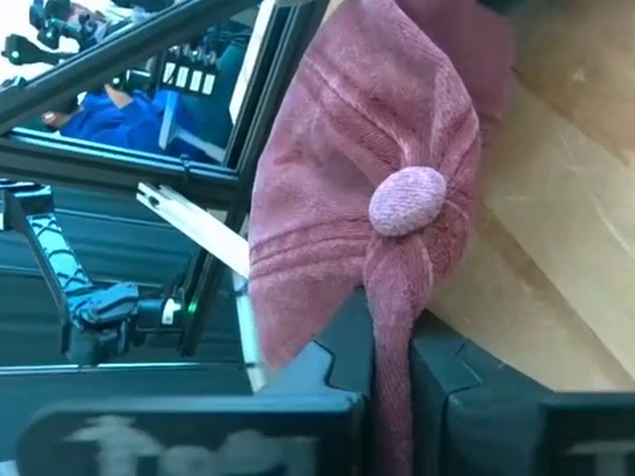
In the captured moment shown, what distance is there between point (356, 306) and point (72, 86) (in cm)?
33.2

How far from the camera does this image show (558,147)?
5.78 inches

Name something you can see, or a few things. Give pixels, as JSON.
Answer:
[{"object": "top button", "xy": [406, 198]}]

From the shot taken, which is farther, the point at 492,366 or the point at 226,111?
the point at 226,111

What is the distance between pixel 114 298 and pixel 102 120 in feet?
4.21

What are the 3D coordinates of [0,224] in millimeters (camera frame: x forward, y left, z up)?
(644, 456, 20)

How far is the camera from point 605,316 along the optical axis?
0.13 m

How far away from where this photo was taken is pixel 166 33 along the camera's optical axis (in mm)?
322

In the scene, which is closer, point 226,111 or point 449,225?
point 449,225

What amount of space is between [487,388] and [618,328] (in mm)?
93

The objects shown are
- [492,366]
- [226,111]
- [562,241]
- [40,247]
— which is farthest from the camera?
[226,111]

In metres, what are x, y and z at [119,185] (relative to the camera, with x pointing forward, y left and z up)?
(0.396, 0.177, 0.047)

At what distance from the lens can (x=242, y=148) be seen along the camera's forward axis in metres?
0.45

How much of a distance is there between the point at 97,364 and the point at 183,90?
3.807 feet

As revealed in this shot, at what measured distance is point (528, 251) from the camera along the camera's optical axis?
0.504 feet

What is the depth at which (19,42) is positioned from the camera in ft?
4.39

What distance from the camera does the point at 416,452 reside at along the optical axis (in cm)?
7.9

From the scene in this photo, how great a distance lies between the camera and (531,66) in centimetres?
16.0
